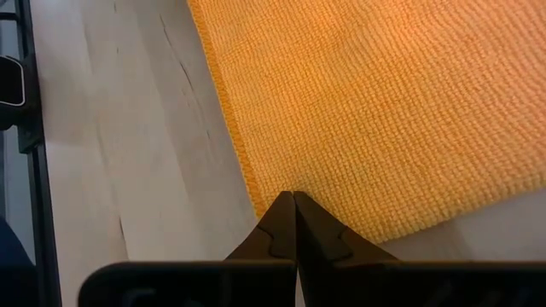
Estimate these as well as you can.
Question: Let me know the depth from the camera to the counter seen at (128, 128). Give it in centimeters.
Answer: 15.0

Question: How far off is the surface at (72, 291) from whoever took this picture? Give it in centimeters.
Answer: 14.6

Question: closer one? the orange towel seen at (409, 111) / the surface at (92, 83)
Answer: orange towel seen at (409, 111)

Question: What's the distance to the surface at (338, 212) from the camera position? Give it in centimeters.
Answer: 10.1

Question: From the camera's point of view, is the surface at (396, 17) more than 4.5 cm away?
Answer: Yep.

